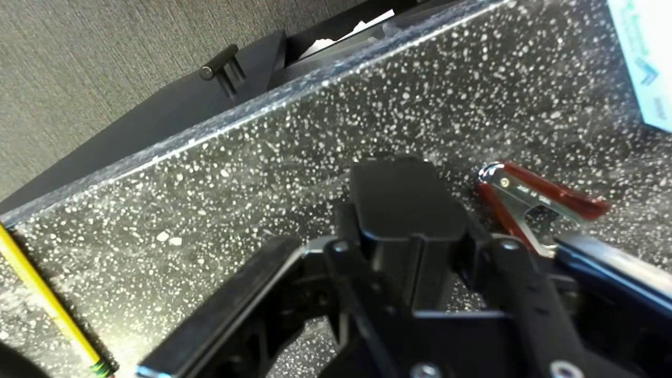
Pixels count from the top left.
In terms of distance to the camera, between the spot at pixel (x=400, y=213) and the spot at pixel (x=167, y=173) the larger belongs to the spot at pixel (x=167, y=173).
The estimated depth of the spot at pixel (x=510, y=327) from the camera is nine centimetres.
From the lens, the red-handled staple remover located at (x=520, y=196) is about nineteen centimetres away.
The distance between the lens and the spot at pixel (x=232, y=185) is twenty centimetres.
In the real scene, the spot at pixel (x=510, y=327) and the red-handled staple remover located at (x=520, y=196) are separated by twelve centimetres, point to point.
